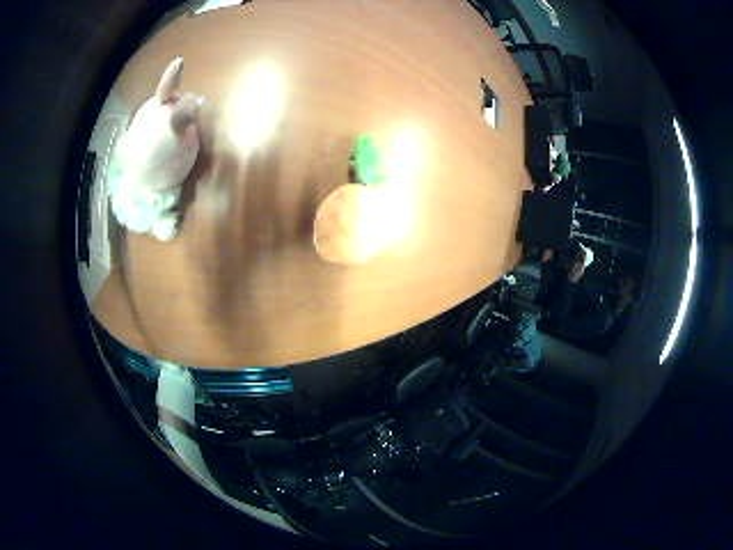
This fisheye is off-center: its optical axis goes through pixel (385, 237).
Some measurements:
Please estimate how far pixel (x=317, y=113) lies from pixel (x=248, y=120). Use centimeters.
roughly 9.1 cm
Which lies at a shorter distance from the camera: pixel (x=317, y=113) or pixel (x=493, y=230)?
Pixel (x=317, y=113) is nearer the lens.
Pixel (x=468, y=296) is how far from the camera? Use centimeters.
The depth is 58.7 cm.
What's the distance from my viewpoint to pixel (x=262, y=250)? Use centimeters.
About 19.3 cm.
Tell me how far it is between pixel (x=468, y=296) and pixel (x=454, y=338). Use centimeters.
Just about 195.9 cm.
